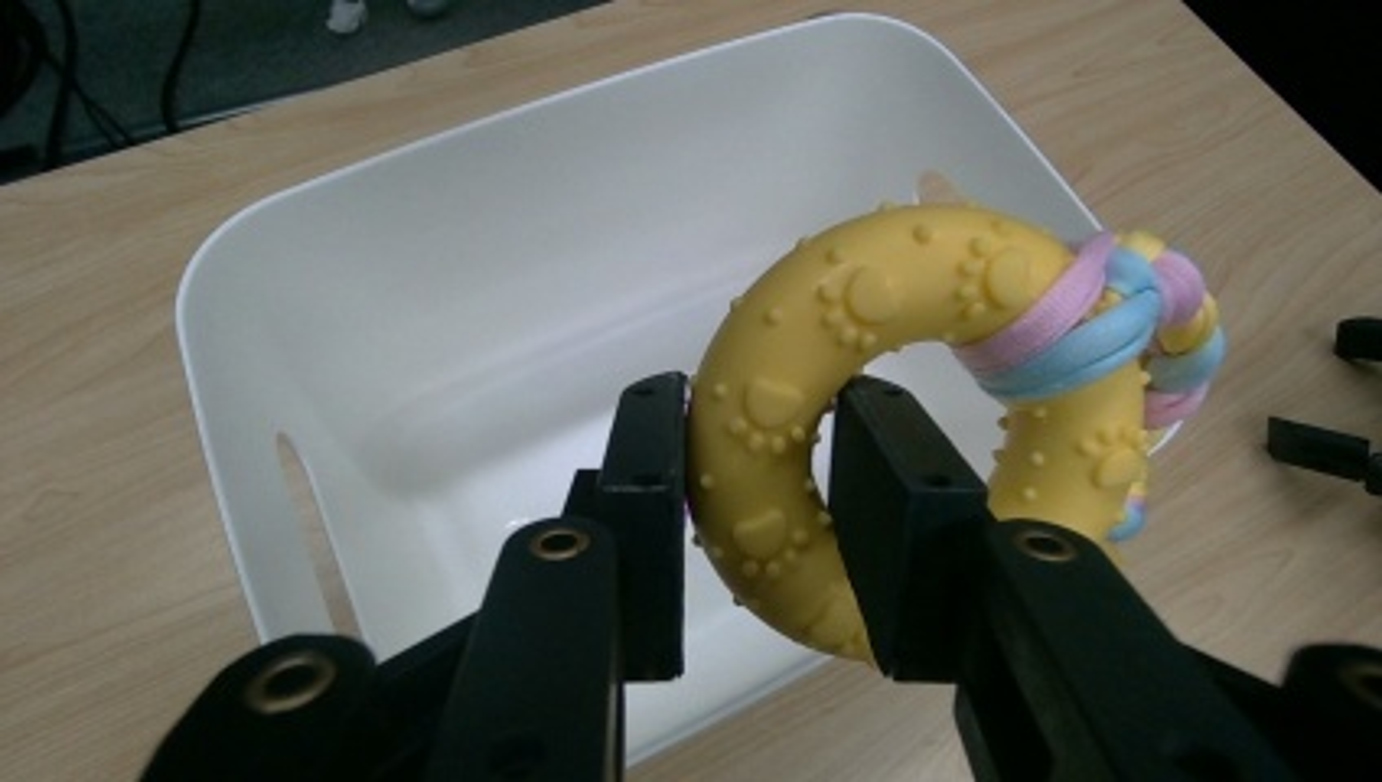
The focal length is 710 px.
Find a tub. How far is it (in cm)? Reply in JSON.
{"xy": [409, 327], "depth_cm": 27.8}
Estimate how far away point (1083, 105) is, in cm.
45.0
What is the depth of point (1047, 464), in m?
0.096
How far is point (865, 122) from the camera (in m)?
0.281
